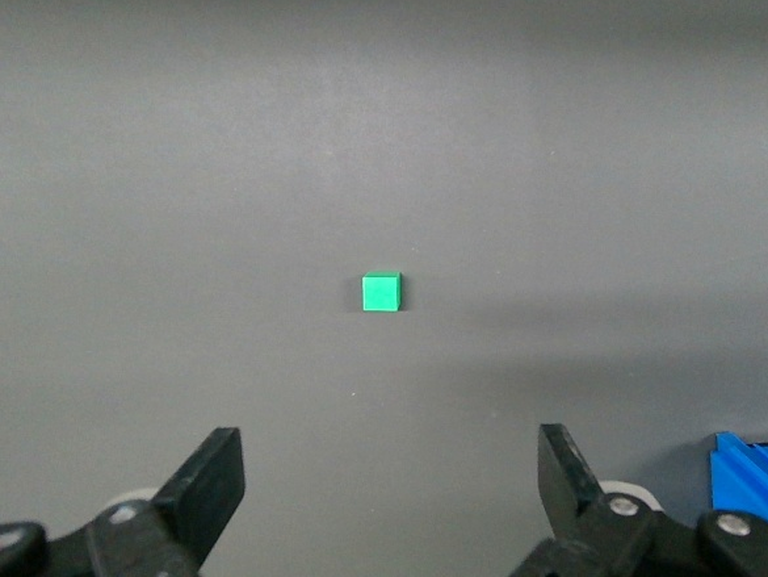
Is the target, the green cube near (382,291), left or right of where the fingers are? left
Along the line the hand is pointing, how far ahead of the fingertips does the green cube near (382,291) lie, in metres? 0.370
